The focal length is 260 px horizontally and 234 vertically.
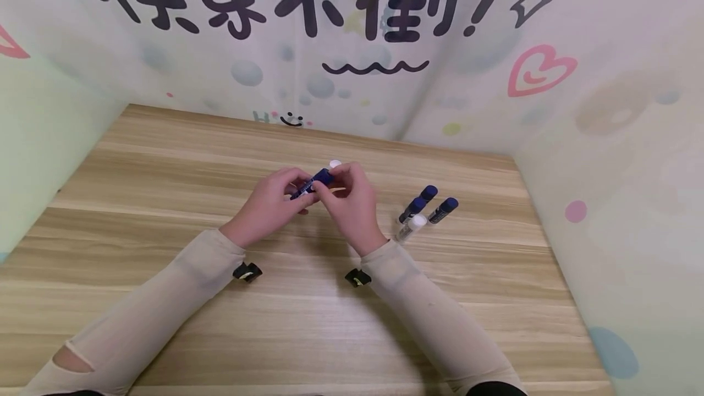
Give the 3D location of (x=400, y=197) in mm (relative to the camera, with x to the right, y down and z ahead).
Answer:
(108, -1, 606)

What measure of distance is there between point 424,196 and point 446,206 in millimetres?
46

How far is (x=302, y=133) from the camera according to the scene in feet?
2.17

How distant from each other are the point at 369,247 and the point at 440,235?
0.841ft

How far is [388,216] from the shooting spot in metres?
0.57

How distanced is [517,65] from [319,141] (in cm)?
45.6

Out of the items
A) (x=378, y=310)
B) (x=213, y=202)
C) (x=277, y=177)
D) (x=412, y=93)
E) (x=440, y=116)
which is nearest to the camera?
(x=277, y=177)

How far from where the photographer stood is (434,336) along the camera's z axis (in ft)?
1.17

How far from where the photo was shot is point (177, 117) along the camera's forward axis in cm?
62.0

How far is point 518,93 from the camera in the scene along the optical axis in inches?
23.02

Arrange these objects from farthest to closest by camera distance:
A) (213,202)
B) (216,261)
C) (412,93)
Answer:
(412,93) → (213,202) → (216,261)

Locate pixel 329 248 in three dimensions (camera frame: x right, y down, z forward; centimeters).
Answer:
(-4.6, 10.8, 50.4)

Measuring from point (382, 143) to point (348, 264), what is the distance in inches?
14.73

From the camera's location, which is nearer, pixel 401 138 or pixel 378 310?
pixel 378 310

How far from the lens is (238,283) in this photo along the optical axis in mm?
432

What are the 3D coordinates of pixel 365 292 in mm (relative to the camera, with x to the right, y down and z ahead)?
(22, 183, 462)

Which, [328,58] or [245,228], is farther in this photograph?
[328,58]

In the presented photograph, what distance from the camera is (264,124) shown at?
654 millimetres

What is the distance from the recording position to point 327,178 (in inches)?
16.40

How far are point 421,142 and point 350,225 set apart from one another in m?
0.44

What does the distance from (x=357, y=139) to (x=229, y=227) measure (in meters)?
0.43

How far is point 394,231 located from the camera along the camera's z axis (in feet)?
1.82

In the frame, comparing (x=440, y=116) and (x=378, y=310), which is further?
(x=440, y=116)
